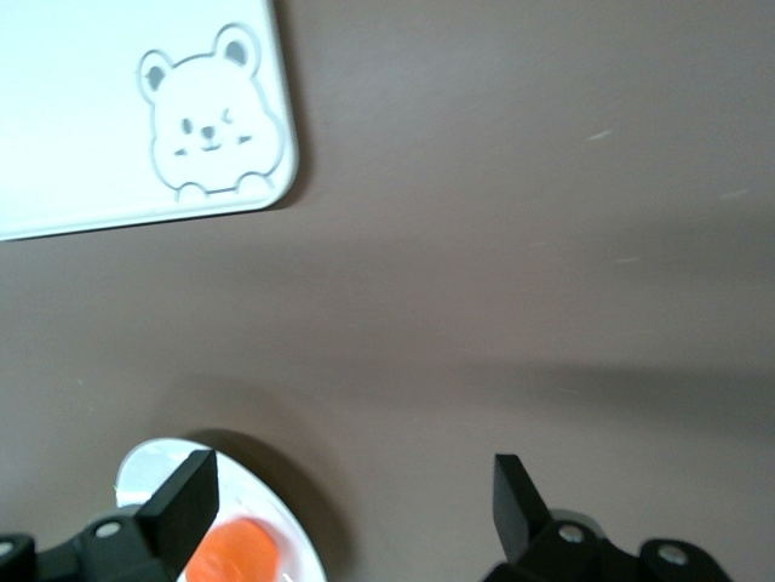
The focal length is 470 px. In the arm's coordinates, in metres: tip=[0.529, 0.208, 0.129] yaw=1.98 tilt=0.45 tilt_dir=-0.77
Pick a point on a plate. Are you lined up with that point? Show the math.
Plate: at (288, 534)
Going straight down, the gripper lands at: (462, 331)
Gap right in the image ≈ -0.138 m
Gap up in the image ≈ -0.195 m
Image right, in the arm's axes = (cos(yaw), sin(yaw)) = (cos(1.98), sin(1.98)) = (-0.398, 0.917)
Image up, in the arm's axes = (-sin(yaw), cos(yaw)) = (-0.917, -0.398)
Move = gap right × image right + gap up × image up = -0.138 × (-0.398, 0.917) + (-0.195) × (-0.917, -0.398) = (0.234, -0.049) m
Goal = tip + move = (0.529, 0.208) + (0.234, -0.049) = (0.763, 0.159) m
Distance to move = √(0.234² + (-0.049)²) = 0.239 m
Lined up (within 0.02 m)? 0.239 ≥ 0.02, so no
